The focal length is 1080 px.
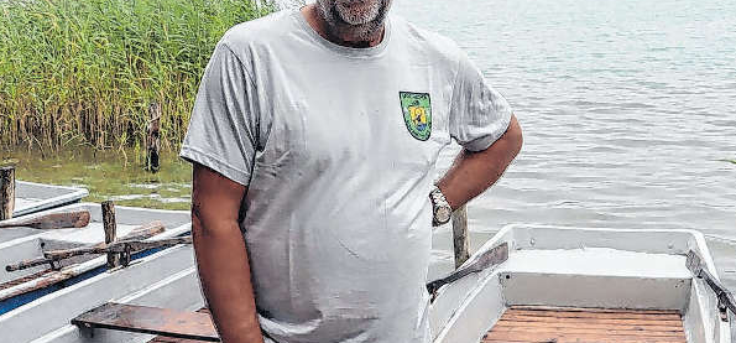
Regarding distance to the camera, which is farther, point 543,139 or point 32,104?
point 543,139

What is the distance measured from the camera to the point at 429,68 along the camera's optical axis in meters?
2.55

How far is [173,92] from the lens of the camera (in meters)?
14.3

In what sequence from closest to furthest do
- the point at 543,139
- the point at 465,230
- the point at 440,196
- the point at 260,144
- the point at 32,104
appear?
the point at 260,144 < the point at 440,196 < the point at 465,230 < the point at 32,104 < the point at 543,139

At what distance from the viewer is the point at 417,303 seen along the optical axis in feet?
8.38

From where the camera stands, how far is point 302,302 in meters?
2.40

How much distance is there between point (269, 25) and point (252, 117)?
0.21 meters

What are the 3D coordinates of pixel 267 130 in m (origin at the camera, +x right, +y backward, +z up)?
(-0.21, -2.31, 0.09)

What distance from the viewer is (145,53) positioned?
14.4 meters

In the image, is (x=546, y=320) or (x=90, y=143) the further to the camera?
(x=90, y=143)

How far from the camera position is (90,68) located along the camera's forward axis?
14002 mm

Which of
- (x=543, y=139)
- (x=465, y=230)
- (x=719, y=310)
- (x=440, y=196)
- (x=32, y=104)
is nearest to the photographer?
(x=440, y=196)

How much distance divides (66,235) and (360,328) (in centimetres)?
656

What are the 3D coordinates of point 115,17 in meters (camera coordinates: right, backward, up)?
(-3.32, -14.44, 2.02)

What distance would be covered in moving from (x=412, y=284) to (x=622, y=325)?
179 inches

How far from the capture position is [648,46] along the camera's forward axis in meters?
37.9

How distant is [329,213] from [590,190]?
11702mm

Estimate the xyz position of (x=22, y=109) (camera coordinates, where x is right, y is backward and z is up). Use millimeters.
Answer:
(-4359, -13940, 784)

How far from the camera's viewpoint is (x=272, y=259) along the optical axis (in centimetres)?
239

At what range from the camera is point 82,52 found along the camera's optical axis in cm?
1408

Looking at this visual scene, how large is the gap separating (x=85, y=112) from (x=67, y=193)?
4.54m

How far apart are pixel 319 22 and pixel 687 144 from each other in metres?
15.0

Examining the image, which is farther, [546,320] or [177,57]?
[177,57]
